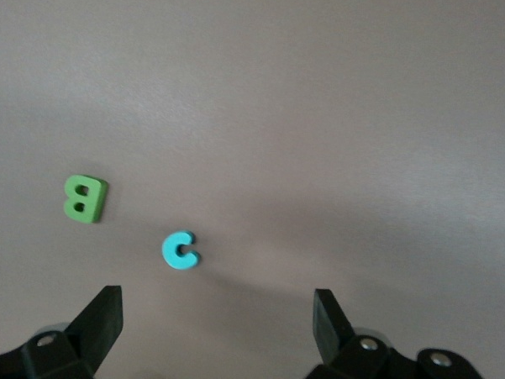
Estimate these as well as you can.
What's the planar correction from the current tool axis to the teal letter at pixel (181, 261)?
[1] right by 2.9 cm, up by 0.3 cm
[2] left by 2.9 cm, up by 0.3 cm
2
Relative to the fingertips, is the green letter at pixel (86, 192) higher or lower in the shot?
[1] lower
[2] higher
2
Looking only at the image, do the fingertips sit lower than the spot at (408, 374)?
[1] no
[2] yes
1
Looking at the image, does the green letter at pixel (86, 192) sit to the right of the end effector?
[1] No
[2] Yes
1
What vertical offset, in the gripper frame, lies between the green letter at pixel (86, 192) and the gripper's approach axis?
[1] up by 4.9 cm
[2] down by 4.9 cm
1
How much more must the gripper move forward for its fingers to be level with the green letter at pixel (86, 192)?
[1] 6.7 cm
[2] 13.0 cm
1
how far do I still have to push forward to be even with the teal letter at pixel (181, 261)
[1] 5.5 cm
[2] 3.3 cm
1
